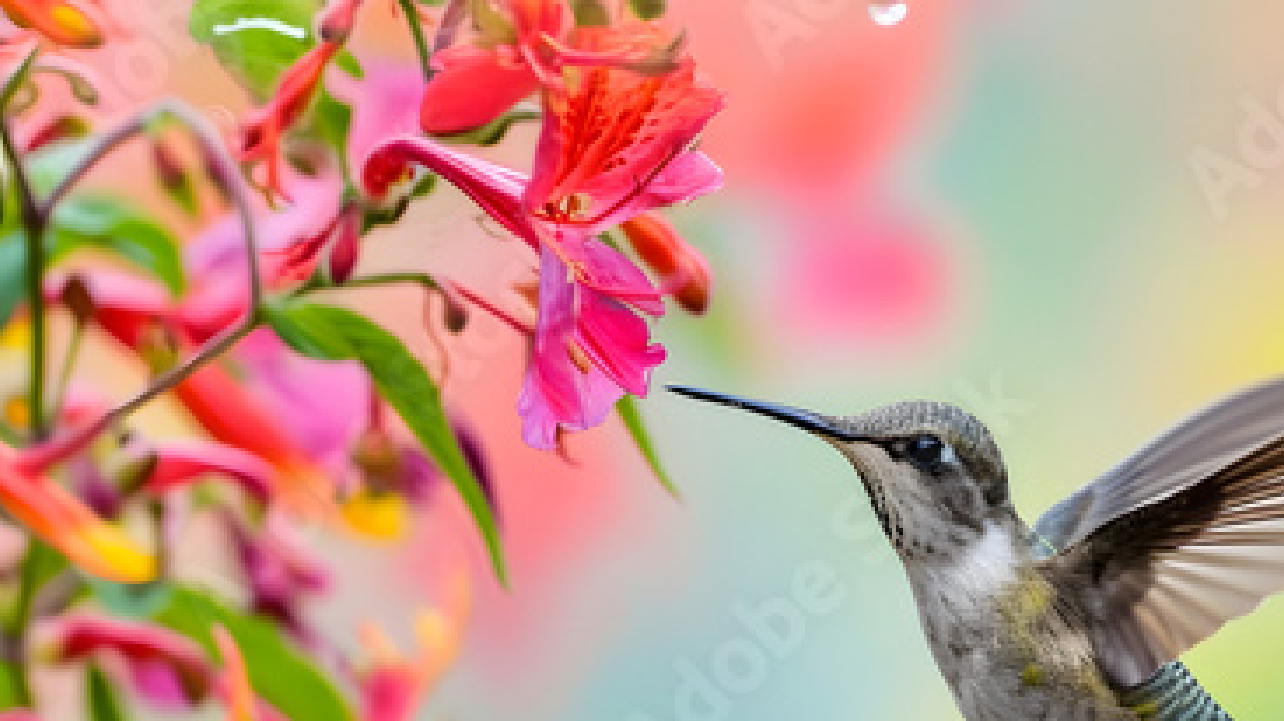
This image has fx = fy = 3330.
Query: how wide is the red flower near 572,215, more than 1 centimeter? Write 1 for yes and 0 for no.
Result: 1
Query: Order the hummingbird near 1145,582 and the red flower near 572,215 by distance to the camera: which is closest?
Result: red flower
